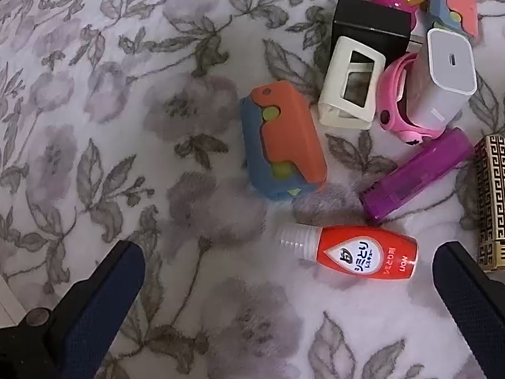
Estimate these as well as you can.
Operator: A box must be placed so both the orange-and-blue toy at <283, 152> and the purple lighter are to its left in the image. Which one should it sit just beside, the purple lighter or the orange-and-blue toy?
Robot: The purple lighter.
Operator: Tapping the red stain-remover bottle at <370, 252> on its left side as the camera sees it: will that move the red stain-remover bottle at <370, 252> away from the orange-and-blue toy?
Robot: Yes.
Operator: Scanning upward from the bottom edge of the image, which of the red stain-remover bottle at <370, 252> or the orange-and-blue toy do you hit last?
Robot: The orange-and-blue toy.
Operator: Ranking the objects by how close they appear to the image's bottom edge, closest first, does the purple lighter rank above the red stain-remover bottle at <370, 252>?
Robot: No.
Operator: Would tapping the purple lighter from the right move it closer to the middle of the image?
Robot: Yes.
